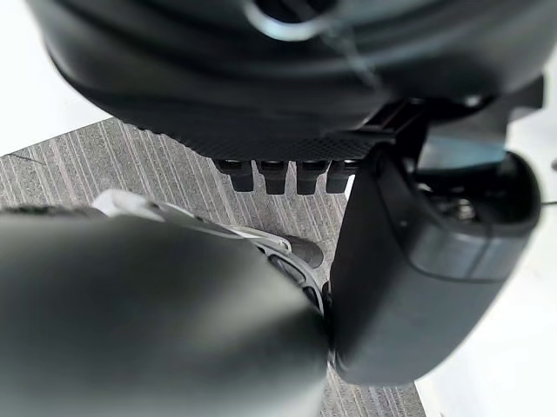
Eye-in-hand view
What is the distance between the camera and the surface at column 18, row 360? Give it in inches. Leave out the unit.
1.3
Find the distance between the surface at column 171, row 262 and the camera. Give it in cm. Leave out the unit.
6.1
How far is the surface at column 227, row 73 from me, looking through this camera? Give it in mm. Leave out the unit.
45
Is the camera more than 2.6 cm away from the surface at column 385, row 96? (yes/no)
Yes
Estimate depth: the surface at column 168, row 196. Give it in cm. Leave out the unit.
61.7
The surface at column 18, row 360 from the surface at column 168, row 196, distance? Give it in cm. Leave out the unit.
64.0
